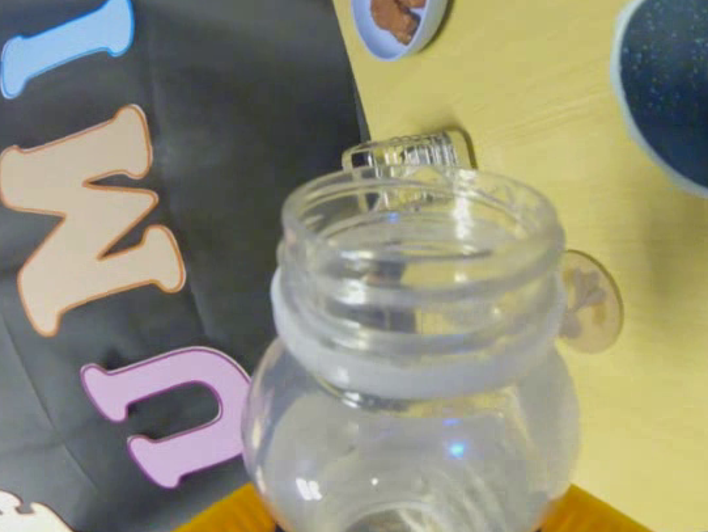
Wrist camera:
proximity winner the spot at (487, 33) vs the spot at (115, 32) = spot at (487, 33)
depth reading for the spot at (651, 475) (inches) = 10.2
the spot at (707, 520)/the spot at (126, 130) closer to camera = spot at (707, 520)
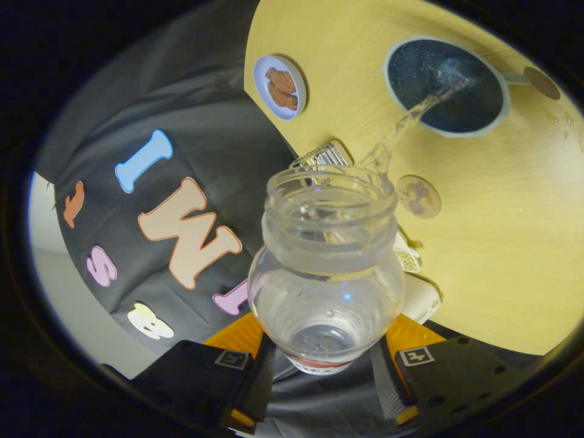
proximity winner the spot at (446, 247) vs the spot at (226, 277) = spot at (446, 247)
depth reading for the spot at (384, 100) (inches) = 8.4
the spot at (268, 168)/the spot at (457, 294) closer to camera = spot at (457, 294)
